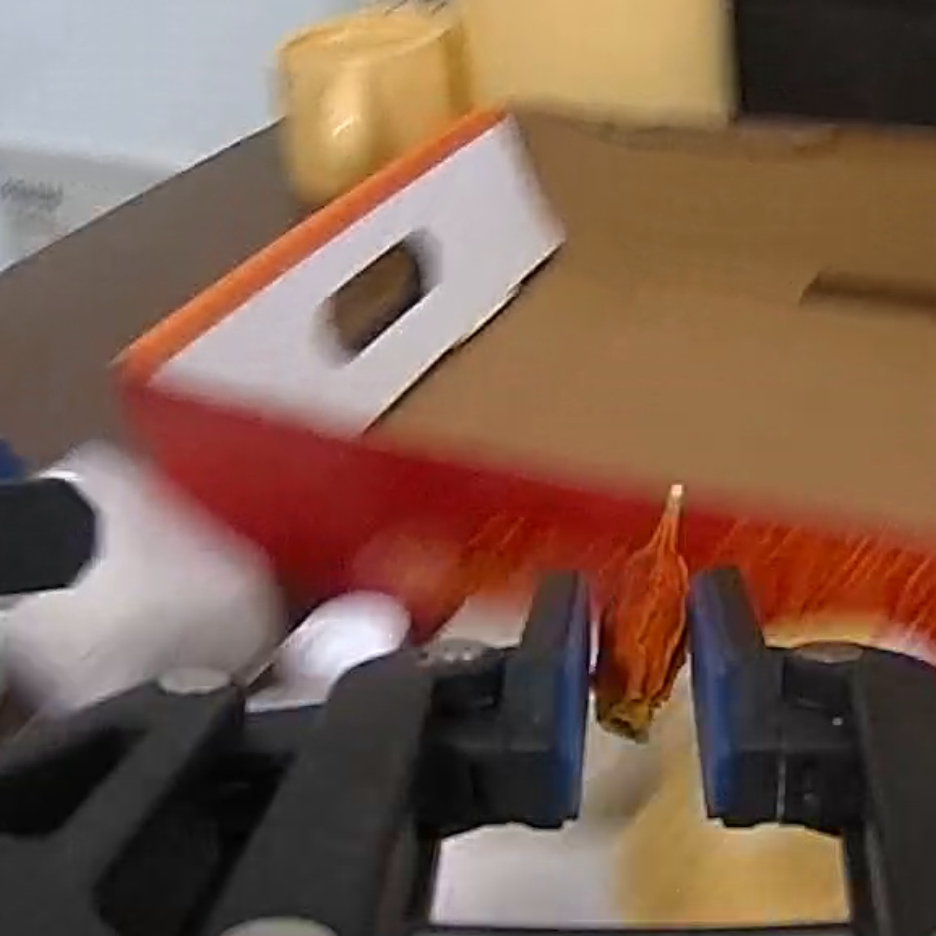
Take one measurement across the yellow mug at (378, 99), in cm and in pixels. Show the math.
Actual span ≈ 9.6 cm
Edges: (283, 118), (466, 82)
Span in the image = √((466 - 283)² + (118 - 82)²) = 187 px
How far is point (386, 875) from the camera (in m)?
0.065
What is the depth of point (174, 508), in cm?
33.6
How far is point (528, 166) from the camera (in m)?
0.505
